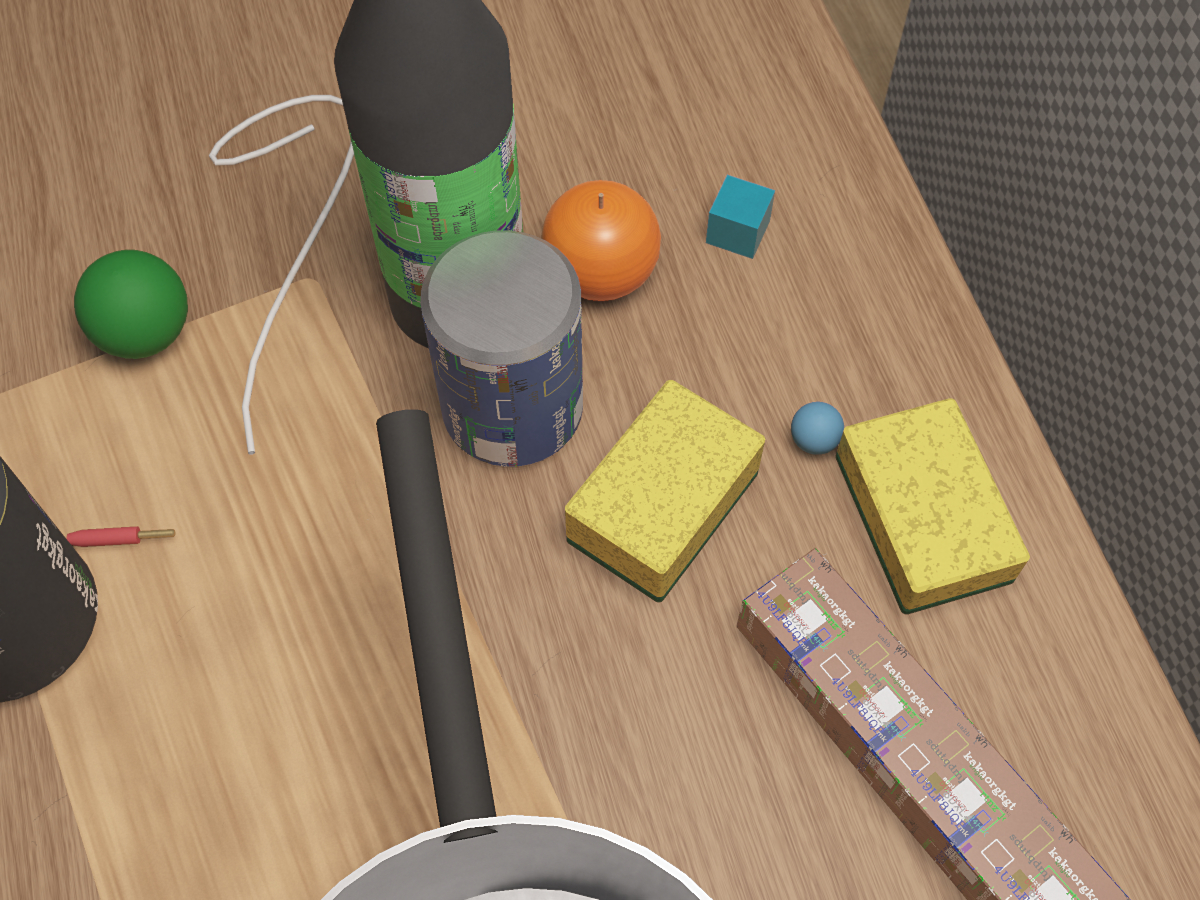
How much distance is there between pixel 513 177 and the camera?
0.687 m

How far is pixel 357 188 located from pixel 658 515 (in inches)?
11.10

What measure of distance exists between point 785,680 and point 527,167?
1.102ft

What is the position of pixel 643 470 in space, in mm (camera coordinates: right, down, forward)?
(21, 10, 700)

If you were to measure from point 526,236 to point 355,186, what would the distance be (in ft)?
0.626

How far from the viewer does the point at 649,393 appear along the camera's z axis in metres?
0.765

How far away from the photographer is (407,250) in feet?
2.292

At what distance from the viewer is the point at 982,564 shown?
686 mm

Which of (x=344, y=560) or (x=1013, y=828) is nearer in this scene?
(x=1013, y=828)

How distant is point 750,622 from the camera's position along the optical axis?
0.682 metres

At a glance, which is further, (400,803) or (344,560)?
(344,560)

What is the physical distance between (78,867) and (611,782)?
0.797ft

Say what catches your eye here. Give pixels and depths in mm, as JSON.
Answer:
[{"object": "sponge", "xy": [663, 490], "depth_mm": 695}, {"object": "ball", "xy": [817, 428], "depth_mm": 727}]

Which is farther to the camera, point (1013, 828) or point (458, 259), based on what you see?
point (458, 259)

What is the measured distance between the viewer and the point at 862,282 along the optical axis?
0.798 meters

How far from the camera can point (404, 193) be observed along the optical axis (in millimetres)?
657

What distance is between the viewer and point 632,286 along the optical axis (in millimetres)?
765

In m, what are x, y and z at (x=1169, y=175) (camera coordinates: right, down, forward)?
(0.349, -0.168, 0.887)
